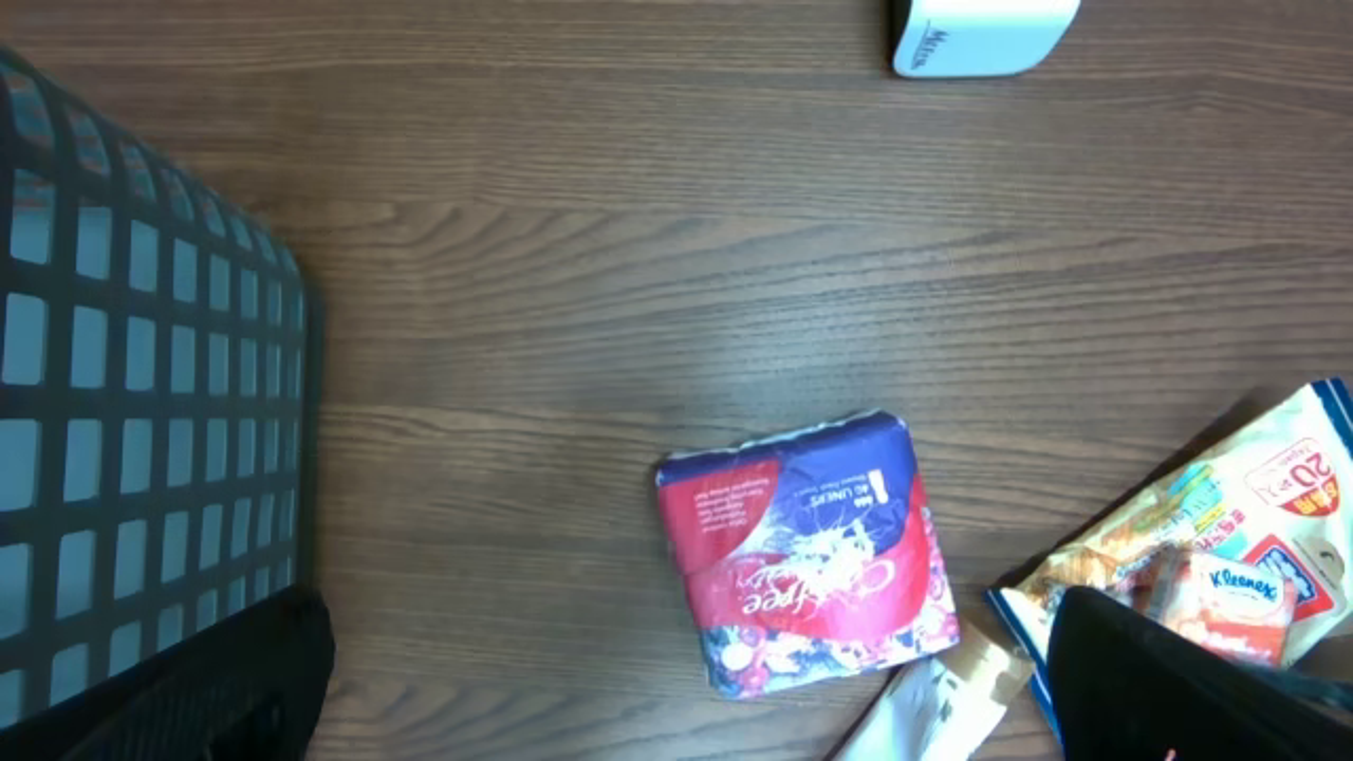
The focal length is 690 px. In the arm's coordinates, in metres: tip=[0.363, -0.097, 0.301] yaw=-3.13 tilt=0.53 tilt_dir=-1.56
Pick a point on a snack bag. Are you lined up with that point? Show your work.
Snack bag: pixel (795, 514)
Where the gripper would land: (673, 487)
Error right in the picture ~ 0.062 m
Error up in the picture ~ -0.012 m
Picture right, in the arm's axes = (cos(yaw), sin(yaw)) = (cos(-3.13), sin(-3.13)) = (-1.000, -0.012)
Picture up, in the arm's axes = (-sin(yaw), cos(yaw)) = (0.012, -1.000)
Move = error right * picture right + error up * picture up = 0.062 * (-1.000, -0.012) + (-0.012) * (0.012, -1.000) = (-0.062, 0.011) m
Goal = tip + move = (0.363, -0.097) + (-0.062, 0.011) = (0.301, -0.086) m
Length of the move = sqrt((-0.062)**2 + 0.011**2) = 0.063 m
Lined up (within 0.02 m)? 0.063 >= 0.02, so no
